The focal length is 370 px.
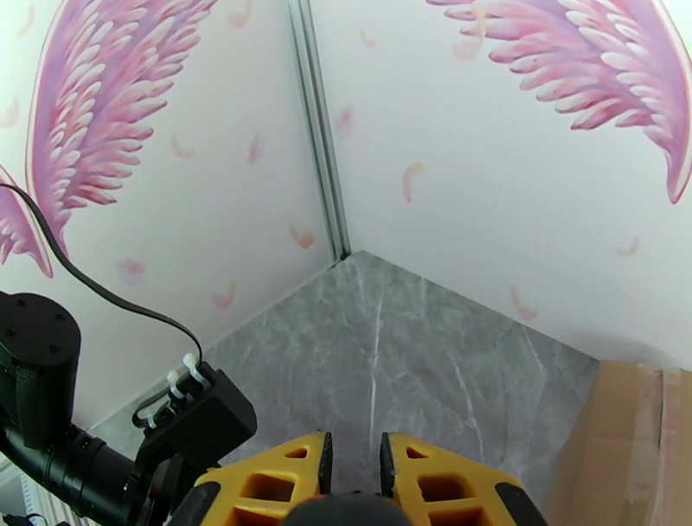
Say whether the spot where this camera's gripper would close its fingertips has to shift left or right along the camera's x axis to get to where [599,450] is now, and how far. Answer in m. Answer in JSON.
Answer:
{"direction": "right", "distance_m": 0.179}

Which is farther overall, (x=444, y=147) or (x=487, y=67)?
(x=444, y=147)

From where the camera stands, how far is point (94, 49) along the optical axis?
336 millimetres

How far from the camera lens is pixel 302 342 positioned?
0.562m

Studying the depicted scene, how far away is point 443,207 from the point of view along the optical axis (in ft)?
1.793

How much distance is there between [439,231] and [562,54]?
13.41 inches

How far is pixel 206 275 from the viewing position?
59.8 centimetres

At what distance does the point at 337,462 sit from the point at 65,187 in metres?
0.524

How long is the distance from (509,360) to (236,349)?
0.422m

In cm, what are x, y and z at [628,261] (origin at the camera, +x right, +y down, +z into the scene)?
(33.4, -0.2, 34.9)

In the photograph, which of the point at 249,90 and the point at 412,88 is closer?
the point at 412,88

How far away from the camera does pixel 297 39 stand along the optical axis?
541mm

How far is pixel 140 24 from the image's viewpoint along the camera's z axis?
0.368 meters

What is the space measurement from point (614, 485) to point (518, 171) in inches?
14.88

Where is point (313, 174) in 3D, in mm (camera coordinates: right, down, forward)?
(-79, -169, 684)

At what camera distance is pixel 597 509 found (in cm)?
15.3

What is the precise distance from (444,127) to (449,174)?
70 mm

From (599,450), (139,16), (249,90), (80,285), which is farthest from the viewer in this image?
(249,90)

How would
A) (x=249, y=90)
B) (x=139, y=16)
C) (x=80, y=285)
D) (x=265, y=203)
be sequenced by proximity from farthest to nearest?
(x=265, y=203), (x=249, y=90), (x=80, y=285), (x=139, y=16)

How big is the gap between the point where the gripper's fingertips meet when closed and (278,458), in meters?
0.027

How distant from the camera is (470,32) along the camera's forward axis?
36.5cm

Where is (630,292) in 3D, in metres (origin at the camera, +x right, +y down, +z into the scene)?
(0.350, 0.038, 0.360)

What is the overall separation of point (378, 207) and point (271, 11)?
40.9cm

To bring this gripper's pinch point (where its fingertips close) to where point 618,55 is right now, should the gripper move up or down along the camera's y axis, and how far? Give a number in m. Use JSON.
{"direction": "up", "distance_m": 0.265}

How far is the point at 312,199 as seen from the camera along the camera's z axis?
702mm

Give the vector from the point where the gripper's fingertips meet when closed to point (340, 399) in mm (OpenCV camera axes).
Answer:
(-22, 132, 375)

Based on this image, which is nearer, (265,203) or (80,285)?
(80,285)
